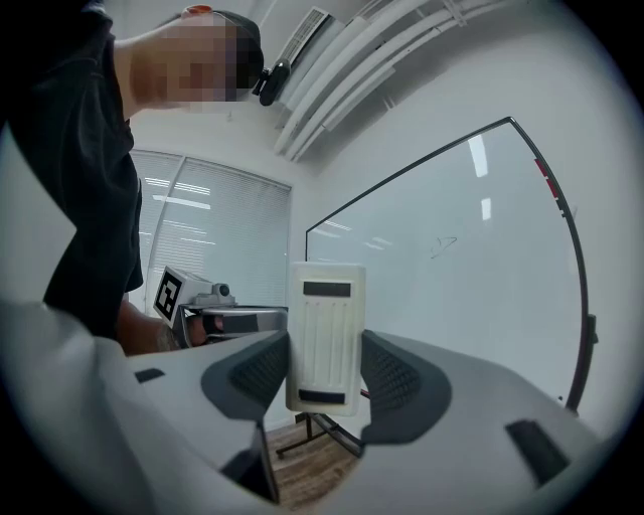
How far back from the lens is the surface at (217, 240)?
42.0 inches
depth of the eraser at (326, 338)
3.6 inches
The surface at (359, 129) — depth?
46.3 inches
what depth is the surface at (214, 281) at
39.7 inches
